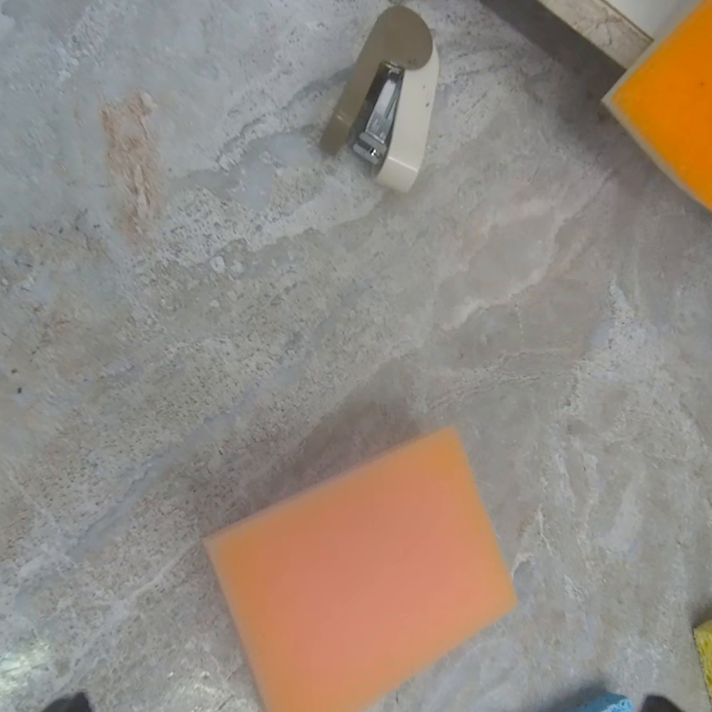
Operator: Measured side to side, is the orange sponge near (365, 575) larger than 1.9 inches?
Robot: Yes.
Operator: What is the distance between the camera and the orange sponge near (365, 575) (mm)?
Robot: It's about 197 millimetres away.
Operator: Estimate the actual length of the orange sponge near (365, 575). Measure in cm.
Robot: 9.9 centimetres or so.
